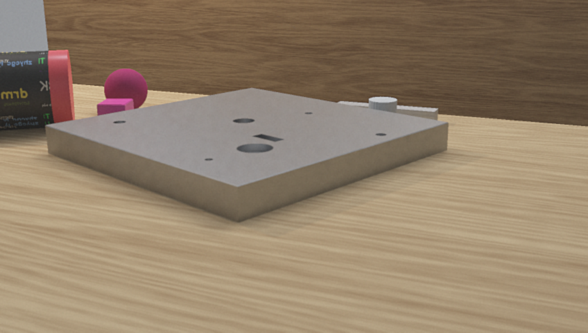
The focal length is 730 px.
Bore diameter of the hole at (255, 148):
2.4 cm
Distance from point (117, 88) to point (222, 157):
24.9 cm
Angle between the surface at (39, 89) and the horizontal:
80°
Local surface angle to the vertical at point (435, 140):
0°
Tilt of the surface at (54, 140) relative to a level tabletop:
90°
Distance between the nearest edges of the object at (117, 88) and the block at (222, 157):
6.4 cm
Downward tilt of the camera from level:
16°
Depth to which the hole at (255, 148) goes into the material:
0.5 cm
